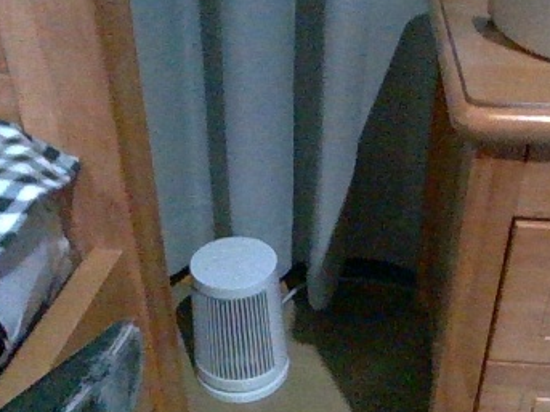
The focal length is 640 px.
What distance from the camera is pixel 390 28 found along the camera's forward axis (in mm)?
791

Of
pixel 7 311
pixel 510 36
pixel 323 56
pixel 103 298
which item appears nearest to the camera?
pixel 7 311

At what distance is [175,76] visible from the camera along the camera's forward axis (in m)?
0.886

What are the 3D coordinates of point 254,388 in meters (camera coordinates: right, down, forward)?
(-0.026, 0.241, 0.848)

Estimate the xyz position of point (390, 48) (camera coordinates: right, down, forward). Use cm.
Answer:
(14.8, -20.0, 80.7)

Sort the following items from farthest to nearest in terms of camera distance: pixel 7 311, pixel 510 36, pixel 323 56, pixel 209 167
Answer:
pixel 209 167, pixel 323 56, pixel 510 36, pixel 7 311

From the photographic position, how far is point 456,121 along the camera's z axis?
0.439 meters

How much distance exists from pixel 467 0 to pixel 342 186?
0.286m

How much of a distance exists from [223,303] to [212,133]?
0.284 metres

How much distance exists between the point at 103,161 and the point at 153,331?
150 mm

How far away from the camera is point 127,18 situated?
42.3 cm

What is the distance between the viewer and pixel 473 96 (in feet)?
1.437

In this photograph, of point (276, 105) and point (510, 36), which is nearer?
point (510, 36)

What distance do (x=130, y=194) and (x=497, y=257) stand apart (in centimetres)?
27.7

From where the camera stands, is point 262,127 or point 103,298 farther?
point 262,127

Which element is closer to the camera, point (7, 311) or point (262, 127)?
point (7, 311)

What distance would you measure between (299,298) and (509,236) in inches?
22.34

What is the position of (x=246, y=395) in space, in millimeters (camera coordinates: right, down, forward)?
(-36, 249, 846)

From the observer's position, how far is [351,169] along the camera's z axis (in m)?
0.838

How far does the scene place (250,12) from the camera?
2.526ft

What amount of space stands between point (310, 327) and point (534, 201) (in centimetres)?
55.6

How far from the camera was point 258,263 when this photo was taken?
0.806 m

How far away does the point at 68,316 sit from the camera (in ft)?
1.298
